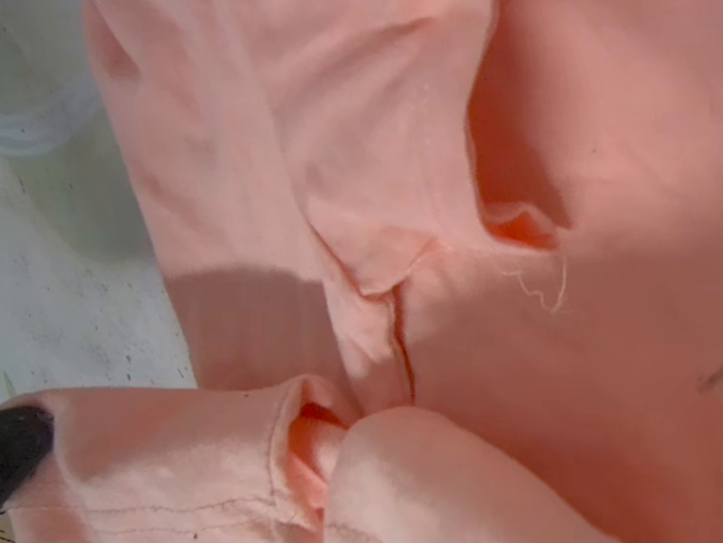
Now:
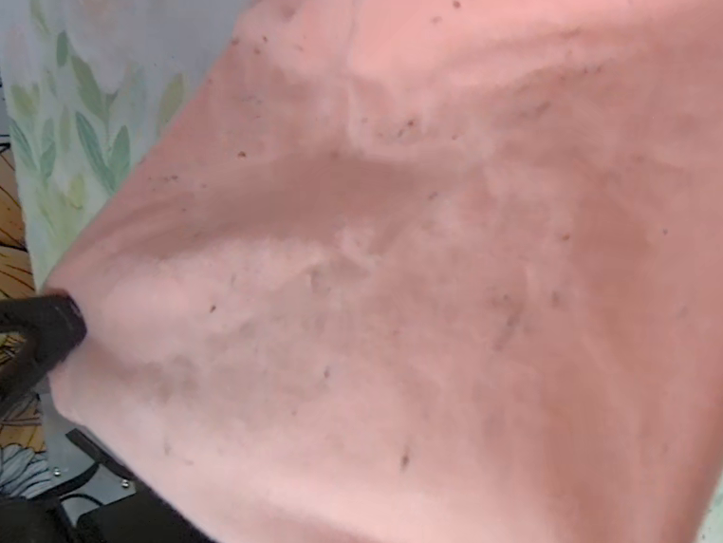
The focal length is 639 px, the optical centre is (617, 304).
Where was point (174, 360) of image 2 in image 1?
out of view
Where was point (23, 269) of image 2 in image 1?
out of view
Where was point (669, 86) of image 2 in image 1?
out of view
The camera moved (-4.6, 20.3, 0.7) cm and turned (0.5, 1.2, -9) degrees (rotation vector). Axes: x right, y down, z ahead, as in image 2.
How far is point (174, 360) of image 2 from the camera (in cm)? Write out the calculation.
Same point in image 1: out of view, so can't triangulate
Estimated depth: about 18.9 cm
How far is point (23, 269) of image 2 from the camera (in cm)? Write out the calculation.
Same point in image 1: out of view, so can't triangulate
Estimated depth: about 55.9 cm
